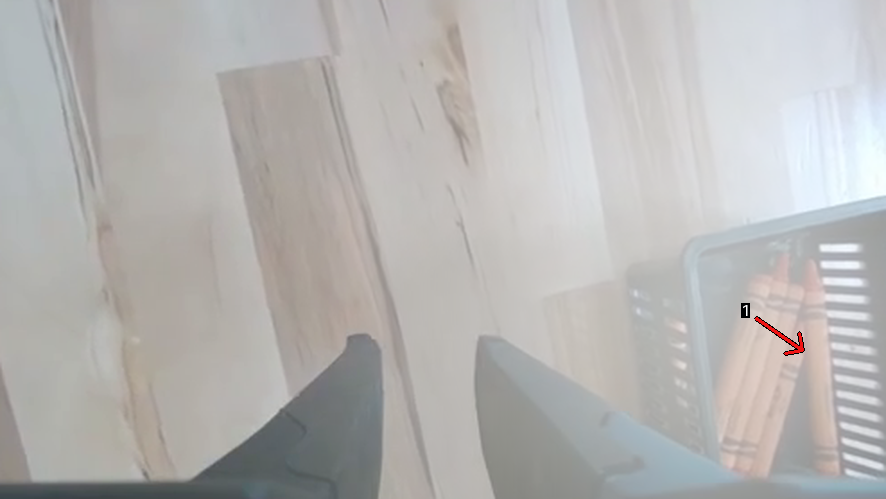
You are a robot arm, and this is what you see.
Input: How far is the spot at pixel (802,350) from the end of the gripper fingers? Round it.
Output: 21 cm
